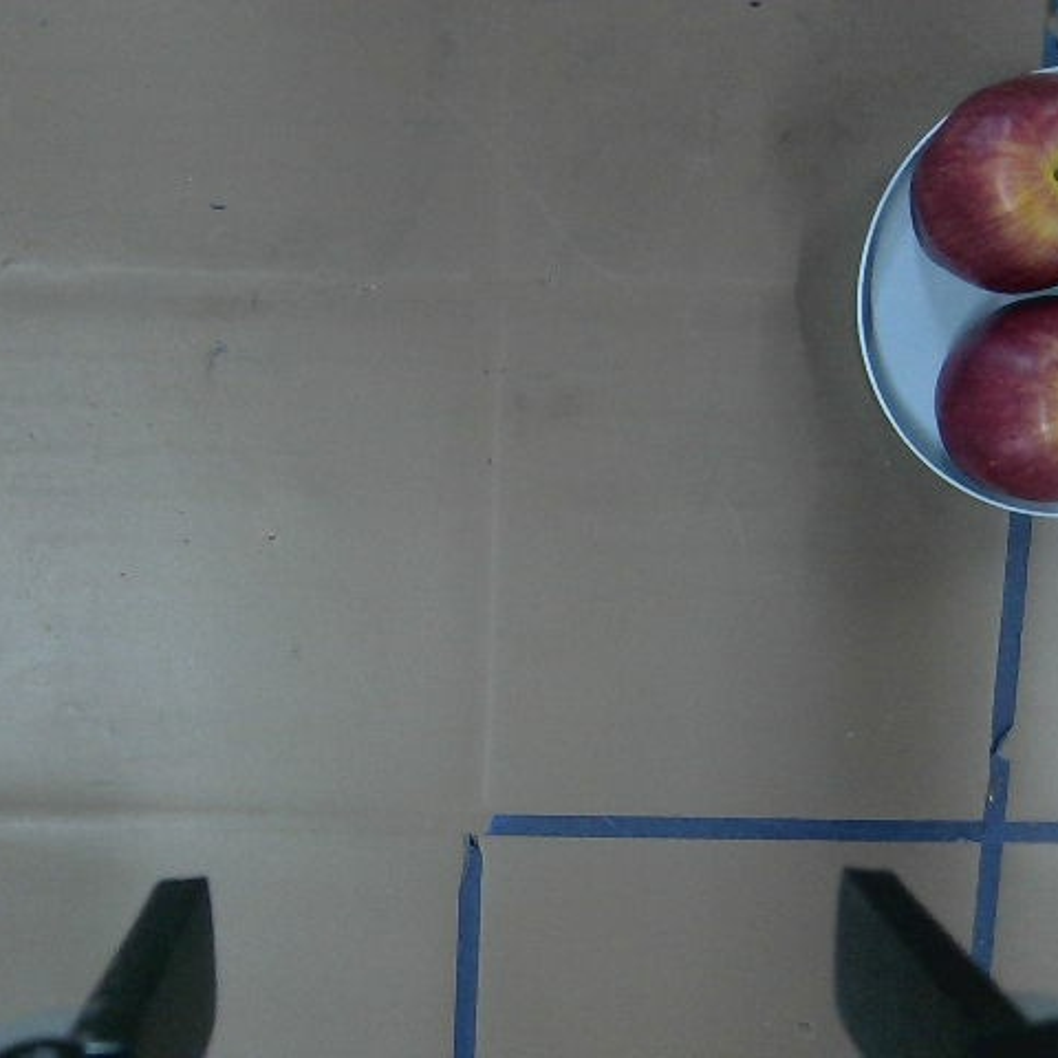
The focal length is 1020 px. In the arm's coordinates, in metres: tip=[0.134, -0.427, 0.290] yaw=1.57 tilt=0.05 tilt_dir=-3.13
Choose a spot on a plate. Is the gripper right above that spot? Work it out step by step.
Plate: pixel (915, 307)
Where the gripper would land: (474, 629)
Offset right in the image ≈ 0.188 m
Offset up in the image ≈ 0.135 m
Image right, in the arm's axes = (cos(yaw), sin(yaw)) = (cos(1.57), sin(1.57)) = (0.001, 1.000)
Image up, in the arm's axes = (-sin(yaw), cos(yaw)) = (-1.000, 0.001)
Move = offset right × image right + offset up × image up = 0.188 × (0.001, 1.000) + 0.135 × (-1.000, 0.001) = (-0.135, 0.188) m
New position = tip + move = (0.134, -0.427) + (-0.135, 0.188) = (-0.001, -0.239) m
Length of the move = √((-0.135)² + 0.188²) = 0.231 m
Lined up (within 0.02 m)? 0.231 ≥ 0.02, so no
